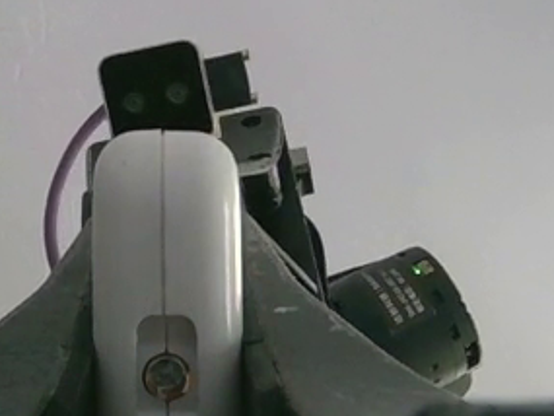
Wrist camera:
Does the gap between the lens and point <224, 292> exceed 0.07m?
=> yes
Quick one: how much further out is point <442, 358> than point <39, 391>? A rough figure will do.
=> approximately 0.26m
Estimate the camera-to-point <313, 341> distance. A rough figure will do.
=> approximately 0.09m
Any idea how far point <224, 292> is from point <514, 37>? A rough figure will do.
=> approximately 0.93m
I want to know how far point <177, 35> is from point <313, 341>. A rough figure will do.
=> approximately 0.78m
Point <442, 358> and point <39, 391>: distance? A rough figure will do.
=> approximately 0.27m
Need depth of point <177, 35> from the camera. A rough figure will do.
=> approximately 0.84m
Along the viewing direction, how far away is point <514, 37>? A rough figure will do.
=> approximately 0.96m
